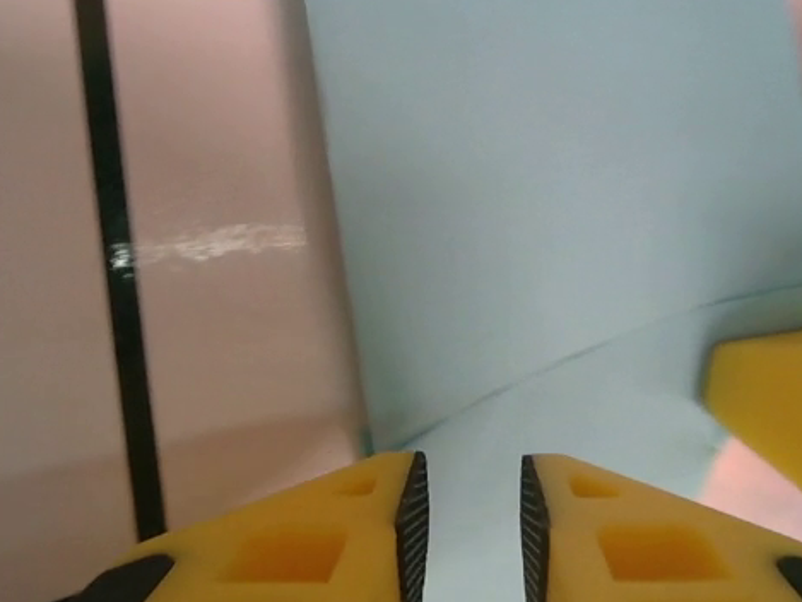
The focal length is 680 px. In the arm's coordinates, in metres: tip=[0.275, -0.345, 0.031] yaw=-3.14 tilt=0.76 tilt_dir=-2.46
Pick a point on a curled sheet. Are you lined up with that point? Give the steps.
Curled sheet: at (580, 182)
Spot straight below the gripper: (392, 443)
Gap right in the image ≈ 0.041 m
Gap up in the image ≈ 0.045 m
Image right, in the arm's axes = (cos(yaw), sin(yaw)) = (cos(-3.14), sin(-3.14)) = (-1.000, -0.002)
Image up, in the arm's axes = (-sin(yaw), cos(yaw)) = (0.002, -1.000)
Move = gap right · image right + gap up · image up = 0.041 · (-1.000, -0.002) + 0.045 · (0.002, -1.000) = (-0.041, -0.045) m
Goal = tip + move = (0.275, -0.345) + (-0.041, -0.045) = (0.234, -0.390) m
Distance to move = √((-0.041)² + (-0.045)²) = 0.061 m
Lined up (within 0.02 m)? 0.061 ≥ 0.02, so no
